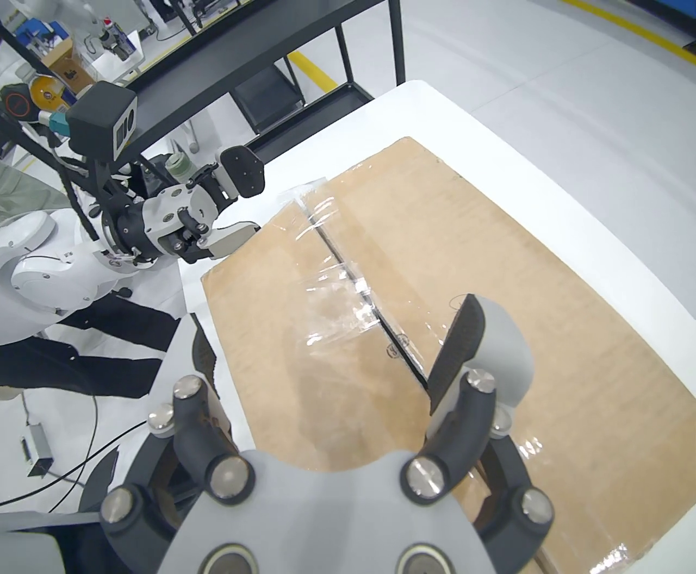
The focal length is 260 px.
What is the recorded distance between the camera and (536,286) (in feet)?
0.542

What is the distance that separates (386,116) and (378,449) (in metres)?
0.550

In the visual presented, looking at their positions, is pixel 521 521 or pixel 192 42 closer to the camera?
pixel 521 521

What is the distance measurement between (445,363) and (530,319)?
4.13 inches

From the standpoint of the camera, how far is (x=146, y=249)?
262mm

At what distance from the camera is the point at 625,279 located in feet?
0.942

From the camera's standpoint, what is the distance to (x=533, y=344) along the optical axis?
154 millimetres

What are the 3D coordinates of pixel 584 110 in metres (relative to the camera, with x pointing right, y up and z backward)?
(1.139, 0.845, -1.106)

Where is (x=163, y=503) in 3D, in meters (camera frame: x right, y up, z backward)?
(-0.047, -0.056, -0.069)

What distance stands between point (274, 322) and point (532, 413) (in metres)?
0.174

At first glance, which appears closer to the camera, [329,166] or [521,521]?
[521,521]

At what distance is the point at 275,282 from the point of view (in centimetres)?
21.7

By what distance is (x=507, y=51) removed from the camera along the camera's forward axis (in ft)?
4.436

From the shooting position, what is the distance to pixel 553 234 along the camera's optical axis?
1.084ft

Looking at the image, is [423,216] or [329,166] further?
[329,166]

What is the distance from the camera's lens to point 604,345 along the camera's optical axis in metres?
0.143

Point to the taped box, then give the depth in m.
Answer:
[489,244], 0.184 m

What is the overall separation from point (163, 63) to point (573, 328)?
96.3 cm
